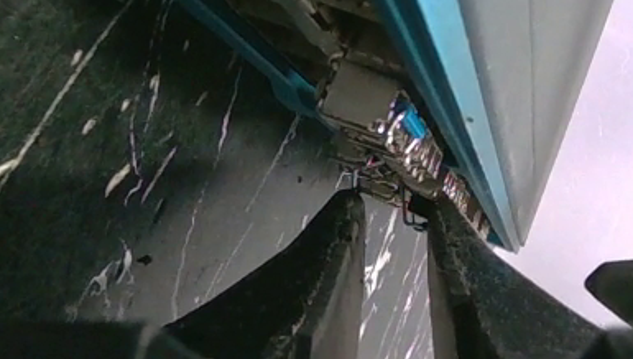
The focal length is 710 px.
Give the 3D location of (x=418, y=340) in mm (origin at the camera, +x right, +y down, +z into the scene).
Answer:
(63, 96, 434)

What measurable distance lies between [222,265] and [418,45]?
0.091 metres

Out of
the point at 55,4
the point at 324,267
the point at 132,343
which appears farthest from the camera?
the point at 324,267

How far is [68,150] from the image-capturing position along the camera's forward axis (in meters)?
0.091

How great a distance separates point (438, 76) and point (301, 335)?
0.030m

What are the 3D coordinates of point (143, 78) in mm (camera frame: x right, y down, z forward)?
(-23, -14, 98)

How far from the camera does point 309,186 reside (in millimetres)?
173

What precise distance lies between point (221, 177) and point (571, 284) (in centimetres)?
68.1

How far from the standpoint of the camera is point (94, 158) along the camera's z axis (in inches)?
3.76

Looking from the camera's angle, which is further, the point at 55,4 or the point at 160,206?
the point at 160,206

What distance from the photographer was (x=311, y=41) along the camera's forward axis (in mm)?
92

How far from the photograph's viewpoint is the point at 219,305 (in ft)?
0.292

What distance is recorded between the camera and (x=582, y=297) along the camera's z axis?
735mm

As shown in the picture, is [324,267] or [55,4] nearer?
[55,4]

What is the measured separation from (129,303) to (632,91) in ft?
2.285

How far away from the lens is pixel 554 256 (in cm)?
74.0

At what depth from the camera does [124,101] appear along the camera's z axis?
9.7cm

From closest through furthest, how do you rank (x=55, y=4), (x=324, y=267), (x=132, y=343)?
(x=132, y=343), (x=55, y=4), (x=324, y=267)

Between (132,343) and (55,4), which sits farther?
(55,4)

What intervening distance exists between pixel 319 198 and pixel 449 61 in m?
0.118

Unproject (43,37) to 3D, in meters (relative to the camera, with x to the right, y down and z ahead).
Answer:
(-0.029, -0.016, 0.080)

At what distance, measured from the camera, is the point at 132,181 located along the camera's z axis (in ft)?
0.345
